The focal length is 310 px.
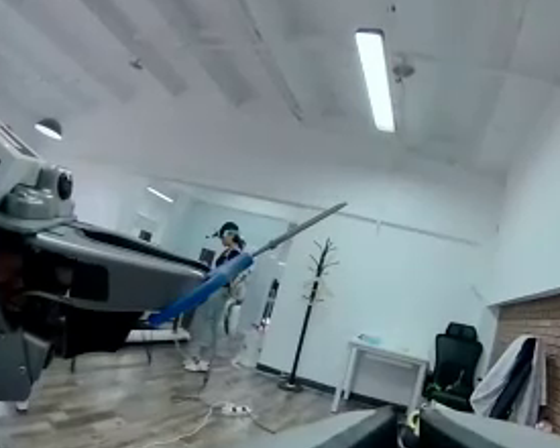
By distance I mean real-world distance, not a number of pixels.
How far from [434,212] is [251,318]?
2.79 metres

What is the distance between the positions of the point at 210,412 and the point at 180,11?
4246 millimetres

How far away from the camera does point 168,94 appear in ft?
19.82

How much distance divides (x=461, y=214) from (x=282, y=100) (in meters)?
3.11

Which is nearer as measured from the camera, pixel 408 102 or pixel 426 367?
pixel 426 367

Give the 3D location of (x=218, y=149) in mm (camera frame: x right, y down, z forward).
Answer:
(-1002, -1179, 5207)

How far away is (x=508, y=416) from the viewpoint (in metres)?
1.22

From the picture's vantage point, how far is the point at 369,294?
3.52 m

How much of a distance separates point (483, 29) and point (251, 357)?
4365 mm

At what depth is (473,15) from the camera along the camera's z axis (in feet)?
5.91

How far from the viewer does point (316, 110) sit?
448.1cm

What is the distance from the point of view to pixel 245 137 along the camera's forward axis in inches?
199.77

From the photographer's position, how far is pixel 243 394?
2982 millimetres

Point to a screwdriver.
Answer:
(237, 255)

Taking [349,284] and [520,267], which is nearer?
[520,267]

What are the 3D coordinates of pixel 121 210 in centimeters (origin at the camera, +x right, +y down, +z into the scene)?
(-289.1, -26.5, 583.8)

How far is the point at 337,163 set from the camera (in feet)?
14.05

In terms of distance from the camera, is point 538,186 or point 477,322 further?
point 477,322
